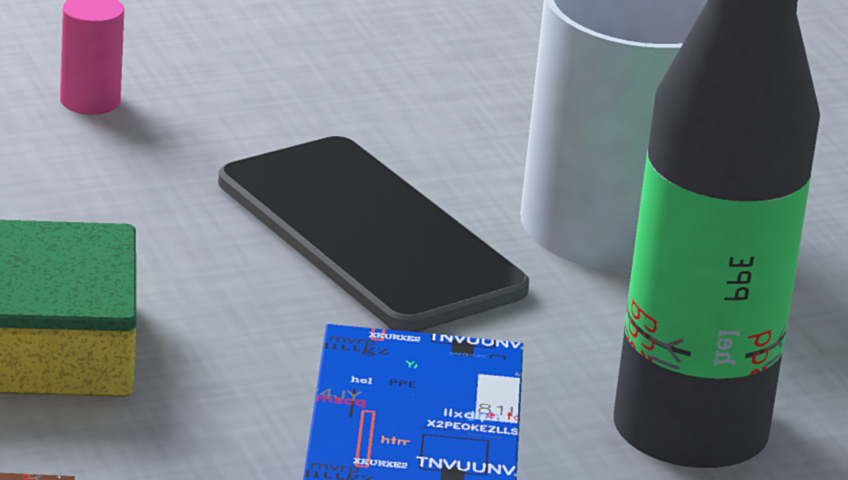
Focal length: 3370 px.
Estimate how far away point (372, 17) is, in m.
1.565
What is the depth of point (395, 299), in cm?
133.1
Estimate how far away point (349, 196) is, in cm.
140.0
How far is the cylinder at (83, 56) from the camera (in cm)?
143.6
